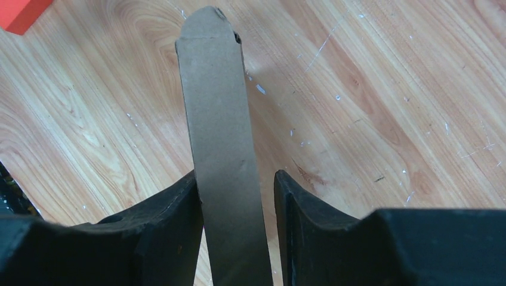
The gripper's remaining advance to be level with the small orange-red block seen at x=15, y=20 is 4.3 inches.
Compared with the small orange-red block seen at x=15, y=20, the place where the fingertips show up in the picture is lower.
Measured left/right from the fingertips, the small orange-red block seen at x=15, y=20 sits 6.7 inches left.
